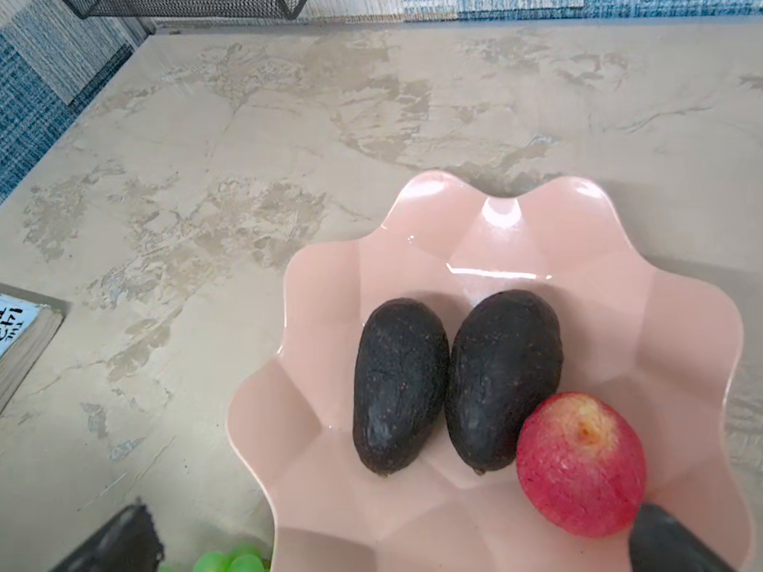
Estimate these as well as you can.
Prompt: Please estimate how far the red apple seen at x=582, y=465 lies ahead of the gripper tips along its pointing axis. [centimeters]
Response: 8.5

Prompt: How far does the red apple seen at x=582, y=465 sit to either side of the jaws? [centimeters] Positive means right.
Response: 8.1

Prompt: Is the fruit bowl seen at x=683, y=315 leftward or rightward of the gripper?
Response: right

